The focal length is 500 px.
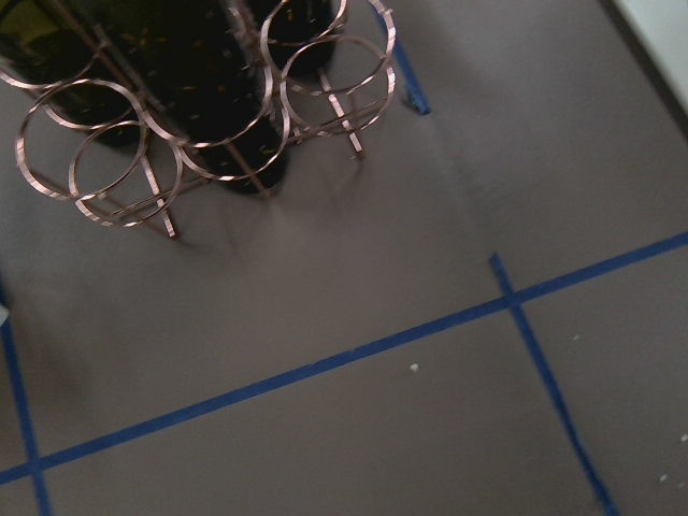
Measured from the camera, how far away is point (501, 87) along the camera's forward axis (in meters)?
0.439

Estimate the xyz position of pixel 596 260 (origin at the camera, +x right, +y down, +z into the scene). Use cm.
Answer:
(20.2, 0.0, 40.2)

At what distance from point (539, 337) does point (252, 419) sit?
0.765 ft

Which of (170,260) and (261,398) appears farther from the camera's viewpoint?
(170,260)

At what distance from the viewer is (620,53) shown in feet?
1.440

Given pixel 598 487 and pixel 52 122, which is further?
pixel 52 122

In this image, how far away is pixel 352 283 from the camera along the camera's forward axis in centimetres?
40.8

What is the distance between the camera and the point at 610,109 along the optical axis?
0.428 metres

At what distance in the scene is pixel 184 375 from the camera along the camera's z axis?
1.310 ft

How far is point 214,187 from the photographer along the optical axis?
433 mm

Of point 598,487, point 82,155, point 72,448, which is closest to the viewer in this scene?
point 598,487

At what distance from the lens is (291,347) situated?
1.311 ft

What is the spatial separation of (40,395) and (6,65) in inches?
9.92

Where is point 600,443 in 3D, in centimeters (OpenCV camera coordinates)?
(19.1, 13.6, 37.2)

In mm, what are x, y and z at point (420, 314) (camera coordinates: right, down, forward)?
(61, 43, 400)

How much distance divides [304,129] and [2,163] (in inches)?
10.85

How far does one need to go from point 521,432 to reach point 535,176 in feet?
0.677

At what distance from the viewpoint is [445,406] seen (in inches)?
15.11

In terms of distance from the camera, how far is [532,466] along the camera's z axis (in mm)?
372

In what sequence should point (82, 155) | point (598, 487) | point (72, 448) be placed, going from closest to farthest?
point (598, 487) → point (72, 448) → point (82, 155)

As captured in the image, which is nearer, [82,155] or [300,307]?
[300,307]

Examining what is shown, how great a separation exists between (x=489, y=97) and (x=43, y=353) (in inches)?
17.10

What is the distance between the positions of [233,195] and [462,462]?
0.284m
